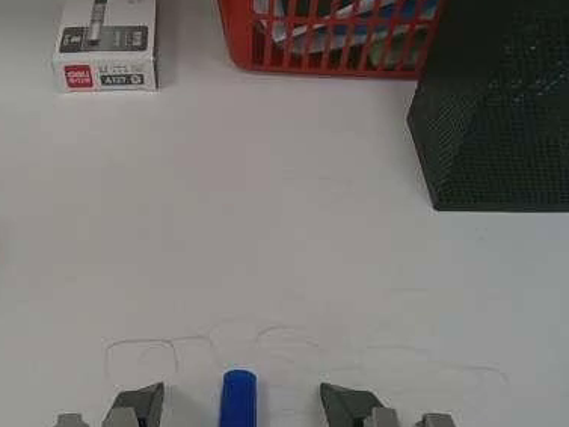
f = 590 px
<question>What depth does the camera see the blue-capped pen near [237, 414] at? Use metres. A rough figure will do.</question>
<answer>0.20 metres</answer>
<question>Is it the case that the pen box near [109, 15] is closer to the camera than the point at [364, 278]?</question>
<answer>no</answer>
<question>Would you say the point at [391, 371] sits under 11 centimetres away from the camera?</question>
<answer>no</answer>
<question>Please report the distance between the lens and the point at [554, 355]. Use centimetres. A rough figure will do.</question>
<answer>25 centimetres</answer>
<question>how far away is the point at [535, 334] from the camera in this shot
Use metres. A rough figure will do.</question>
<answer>0.25 metres</answer>
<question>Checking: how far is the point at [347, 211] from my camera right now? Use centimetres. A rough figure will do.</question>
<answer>29 centimetres</answer>
